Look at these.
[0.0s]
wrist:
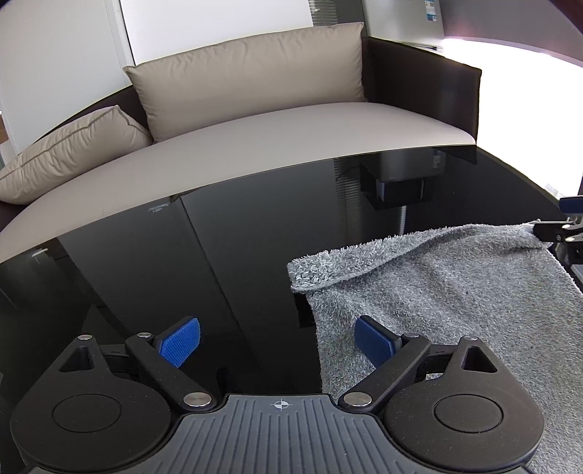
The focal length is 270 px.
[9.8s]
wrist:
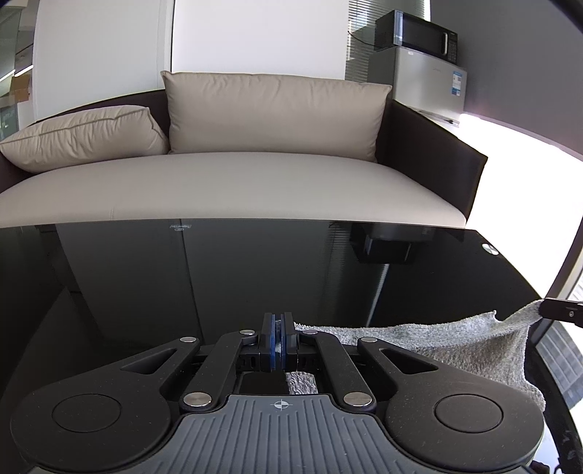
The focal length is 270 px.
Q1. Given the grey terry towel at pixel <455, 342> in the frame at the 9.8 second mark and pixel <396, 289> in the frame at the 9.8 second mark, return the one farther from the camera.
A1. pixel <396, 289> in the frame at the 9.8 second mark

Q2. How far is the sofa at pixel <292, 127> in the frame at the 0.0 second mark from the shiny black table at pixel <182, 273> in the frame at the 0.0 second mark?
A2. 23.3 inches

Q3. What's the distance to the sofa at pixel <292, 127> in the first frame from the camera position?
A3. 27.6 inches

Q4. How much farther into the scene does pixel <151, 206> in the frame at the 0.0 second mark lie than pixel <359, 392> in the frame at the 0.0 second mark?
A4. 12.9 inches

